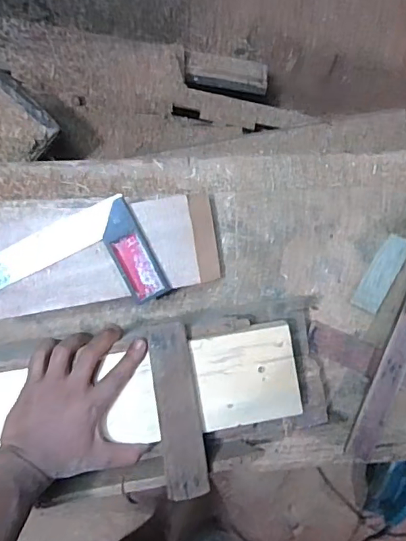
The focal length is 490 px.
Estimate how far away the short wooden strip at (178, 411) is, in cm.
52.5
